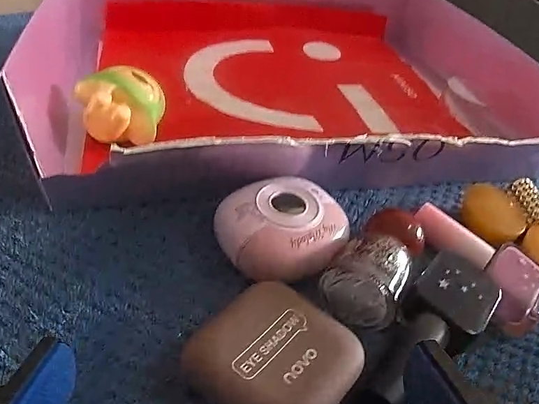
> the pink compact @ (281,230) how wide
(Unit: mm)
about 51 millimeters
> So which is further, the pink compact @ (281,230) or the shallow purple box @ (502,95)?
the shallow purple box
